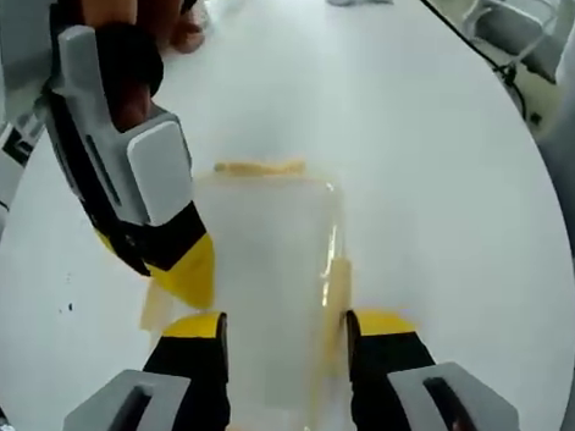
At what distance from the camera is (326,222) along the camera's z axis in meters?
0.216

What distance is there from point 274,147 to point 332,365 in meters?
0.211

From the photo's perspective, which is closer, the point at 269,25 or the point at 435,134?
the point at 435,134

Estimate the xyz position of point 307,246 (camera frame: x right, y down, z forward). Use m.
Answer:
(0.016, 0.025, 0.212)

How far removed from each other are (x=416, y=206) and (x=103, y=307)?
344mm

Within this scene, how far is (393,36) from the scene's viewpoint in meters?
0.301

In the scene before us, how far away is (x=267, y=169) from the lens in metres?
0.245

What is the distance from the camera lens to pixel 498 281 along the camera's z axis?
0.157 metres

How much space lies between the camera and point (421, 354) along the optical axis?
6.4cm

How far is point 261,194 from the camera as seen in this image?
0.241 metres

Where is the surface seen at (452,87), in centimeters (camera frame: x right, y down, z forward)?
(20.3, -15.1, 24.1)

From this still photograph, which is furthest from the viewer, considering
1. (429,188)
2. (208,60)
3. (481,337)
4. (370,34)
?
(208,60)

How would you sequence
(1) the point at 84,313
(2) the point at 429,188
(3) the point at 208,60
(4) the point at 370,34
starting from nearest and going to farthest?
(2) the point at 429,188, (1) the point at 84,313, (4) the point at 370,34, (3) the point at 208,60

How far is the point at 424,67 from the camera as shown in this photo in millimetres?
262

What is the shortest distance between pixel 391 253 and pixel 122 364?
28.6cm

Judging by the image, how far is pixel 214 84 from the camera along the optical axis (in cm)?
33.6

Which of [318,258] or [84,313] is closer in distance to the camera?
[318,258]

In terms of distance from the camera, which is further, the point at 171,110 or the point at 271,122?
the point at 171,110

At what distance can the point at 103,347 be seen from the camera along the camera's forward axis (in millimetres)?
211

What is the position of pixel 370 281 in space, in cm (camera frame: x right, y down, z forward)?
(6.3, 5.2, 18.9)

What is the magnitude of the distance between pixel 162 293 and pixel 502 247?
1.023ft

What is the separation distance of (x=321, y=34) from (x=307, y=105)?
6.83 inches

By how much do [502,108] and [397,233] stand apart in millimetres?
223
